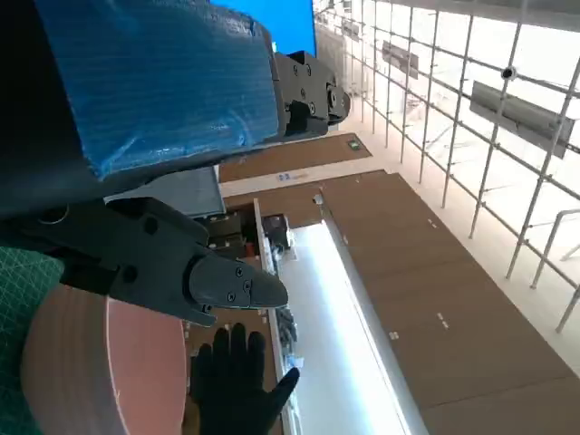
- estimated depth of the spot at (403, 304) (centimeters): 255.9
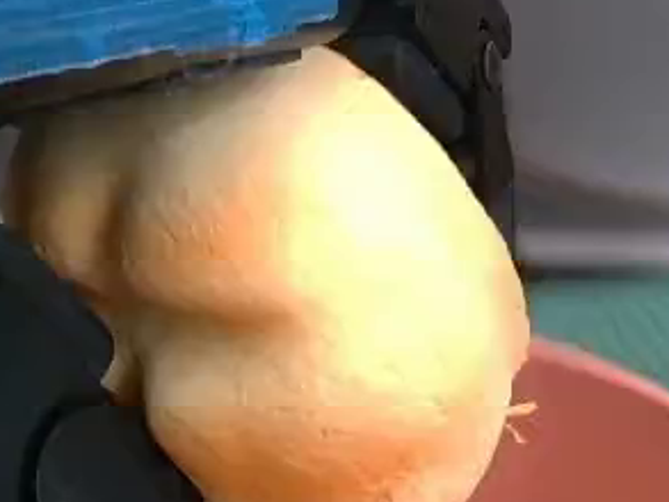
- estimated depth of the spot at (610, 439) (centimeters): 24.8
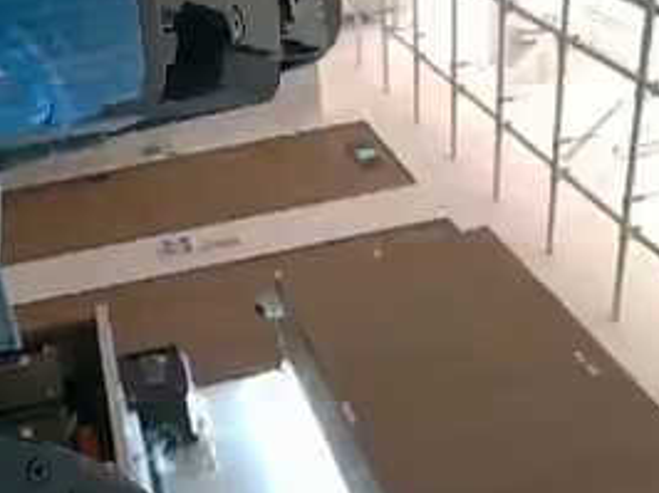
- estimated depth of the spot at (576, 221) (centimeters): 428.1
